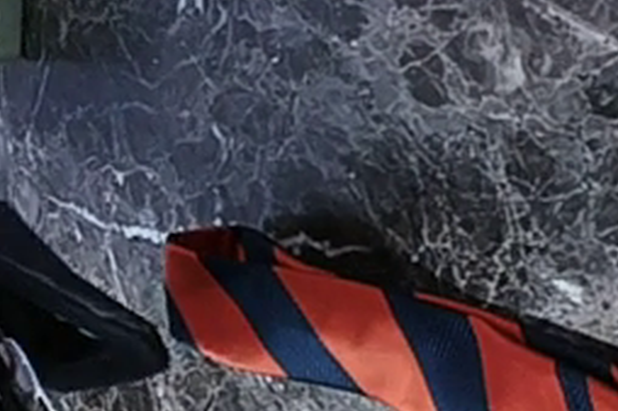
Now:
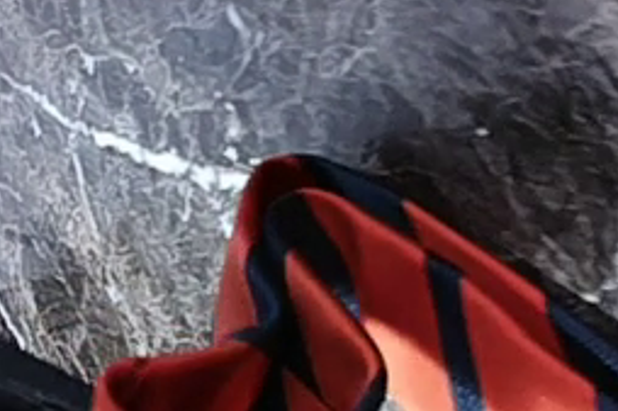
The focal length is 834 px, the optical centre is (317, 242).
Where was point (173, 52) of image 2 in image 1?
[179, 160]
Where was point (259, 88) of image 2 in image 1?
[232, 175]
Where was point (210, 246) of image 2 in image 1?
hidden
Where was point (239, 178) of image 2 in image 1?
hidden
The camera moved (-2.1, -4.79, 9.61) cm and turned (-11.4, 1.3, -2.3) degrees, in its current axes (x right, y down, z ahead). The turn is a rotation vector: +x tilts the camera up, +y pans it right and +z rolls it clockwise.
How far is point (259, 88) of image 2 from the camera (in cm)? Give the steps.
Match in image 1: (232, 175)
Lens distortion: small
With the camera's turn undone = (232, 175) rotated by (11.4, -1.3, 2.3) degrees = (216, -1)
Parallax in y = -1 - 88 = -89 px
Pixels from centre = -1 - 242 = -243 px
Depth = (focal length * move down - pixels from centre * move ahead) / parallax = (834 * (-4.79) - (-243) * 9.61) / (-89) = (-3994.86 - (-2335.23)) / (-89) = -1659.63 / (-89) = 18.6 cm
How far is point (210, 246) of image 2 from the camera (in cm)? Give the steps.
Match in image 1: hidden, so can't triangulate
Depth by eye: about 22.4 cm
